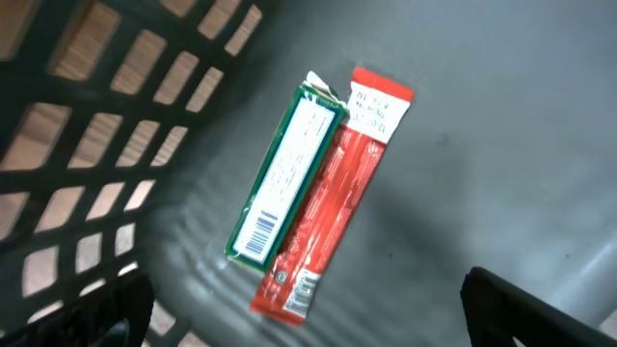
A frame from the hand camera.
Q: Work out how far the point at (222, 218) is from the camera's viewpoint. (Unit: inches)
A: 7.8 inches
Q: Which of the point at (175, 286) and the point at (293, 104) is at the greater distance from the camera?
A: the point at (175, 286)
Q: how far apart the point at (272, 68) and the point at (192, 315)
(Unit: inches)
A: 6.5 inches
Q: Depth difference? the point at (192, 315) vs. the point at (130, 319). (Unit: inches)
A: 4.7 inches
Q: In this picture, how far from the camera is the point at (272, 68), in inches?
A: 7.1 inches
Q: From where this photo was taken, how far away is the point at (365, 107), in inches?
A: 6.7 inches
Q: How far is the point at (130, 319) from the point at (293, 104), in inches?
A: 4.4 inches
